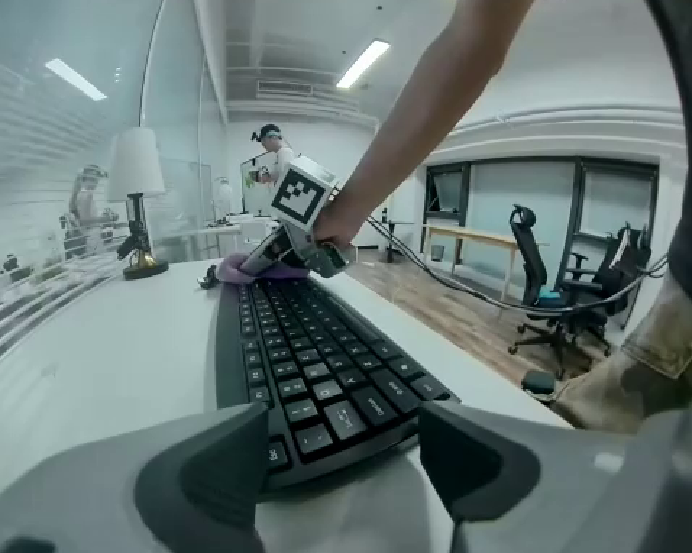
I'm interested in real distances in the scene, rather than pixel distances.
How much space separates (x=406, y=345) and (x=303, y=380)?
0.12 metres

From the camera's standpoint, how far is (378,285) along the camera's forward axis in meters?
2.61

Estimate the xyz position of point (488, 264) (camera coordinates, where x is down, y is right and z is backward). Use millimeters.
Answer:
(-211, 2008, -2772)

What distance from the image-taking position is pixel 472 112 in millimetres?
2380

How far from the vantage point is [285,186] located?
257 millimetres

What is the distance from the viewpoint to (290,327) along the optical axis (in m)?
0.20

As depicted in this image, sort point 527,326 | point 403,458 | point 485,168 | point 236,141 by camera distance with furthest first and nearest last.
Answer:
point 236,141 > point 485,168 > point 527,326 > point 403,458

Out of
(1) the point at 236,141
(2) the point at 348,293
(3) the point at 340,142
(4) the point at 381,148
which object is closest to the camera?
(4) the point at 381,148

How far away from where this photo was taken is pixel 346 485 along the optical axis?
0.08m

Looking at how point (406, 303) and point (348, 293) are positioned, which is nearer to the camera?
point (348, 293)

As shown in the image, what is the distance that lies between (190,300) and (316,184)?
0.27 metres

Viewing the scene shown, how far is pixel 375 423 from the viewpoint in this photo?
0.09 m

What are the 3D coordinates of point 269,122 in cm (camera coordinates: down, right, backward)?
(-279.7, -135.1, -345.6)

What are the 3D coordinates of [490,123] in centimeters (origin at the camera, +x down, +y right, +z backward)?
(-194.7, 175.5, -216.4)

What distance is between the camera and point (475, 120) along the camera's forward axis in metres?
2.31

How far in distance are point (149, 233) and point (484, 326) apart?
2306mm

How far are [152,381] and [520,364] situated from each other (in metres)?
1.77

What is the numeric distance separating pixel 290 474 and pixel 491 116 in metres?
3.44

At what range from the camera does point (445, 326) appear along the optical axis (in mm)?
1697

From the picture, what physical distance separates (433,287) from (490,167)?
194.4 centimetres

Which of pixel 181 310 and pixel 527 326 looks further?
pixel 527 326

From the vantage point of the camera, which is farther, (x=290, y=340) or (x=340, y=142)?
(x=340, y=142)

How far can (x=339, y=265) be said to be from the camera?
325 millimetres
